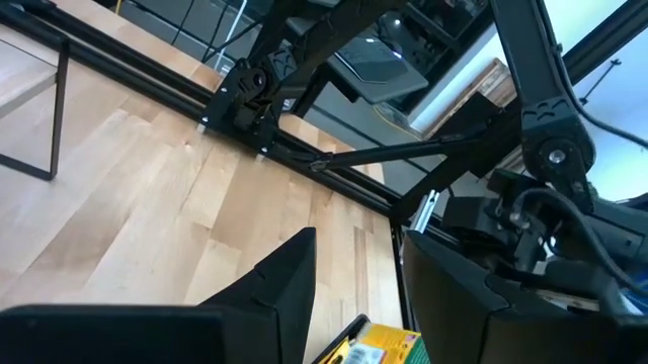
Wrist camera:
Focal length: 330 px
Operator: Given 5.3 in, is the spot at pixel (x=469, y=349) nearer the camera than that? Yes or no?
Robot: yes
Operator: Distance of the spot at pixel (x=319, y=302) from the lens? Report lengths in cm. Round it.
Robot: 49 cm
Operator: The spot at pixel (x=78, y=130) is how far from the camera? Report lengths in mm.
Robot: 449 mm
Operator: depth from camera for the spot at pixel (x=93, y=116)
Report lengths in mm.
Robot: 479 mm
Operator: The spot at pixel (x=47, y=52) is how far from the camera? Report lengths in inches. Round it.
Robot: 20 in
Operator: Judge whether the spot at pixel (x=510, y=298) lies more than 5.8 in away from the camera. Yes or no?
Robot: no
